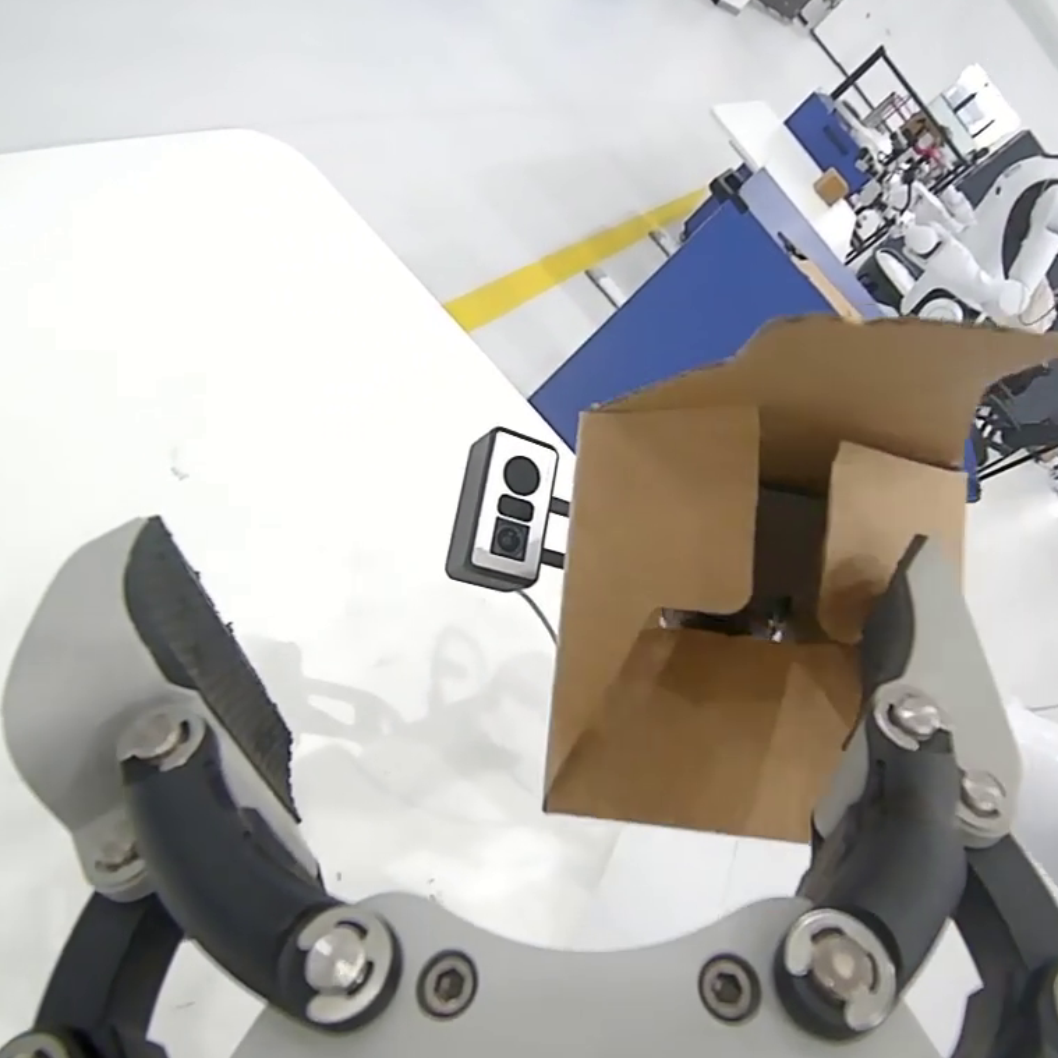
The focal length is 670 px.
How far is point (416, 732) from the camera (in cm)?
39.7
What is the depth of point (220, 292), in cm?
45.1
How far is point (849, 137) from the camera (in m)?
2.40
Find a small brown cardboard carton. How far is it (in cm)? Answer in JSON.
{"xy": [784, 473], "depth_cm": 15.2}
